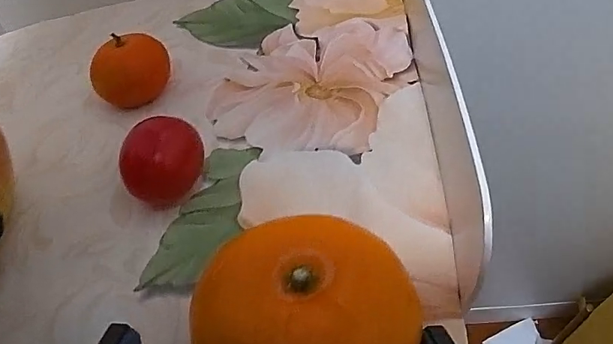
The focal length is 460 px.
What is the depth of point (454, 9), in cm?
32.3
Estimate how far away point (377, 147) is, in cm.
16.9
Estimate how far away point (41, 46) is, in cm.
25.8
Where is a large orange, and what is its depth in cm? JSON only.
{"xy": [303, 311], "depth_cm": 9.2}
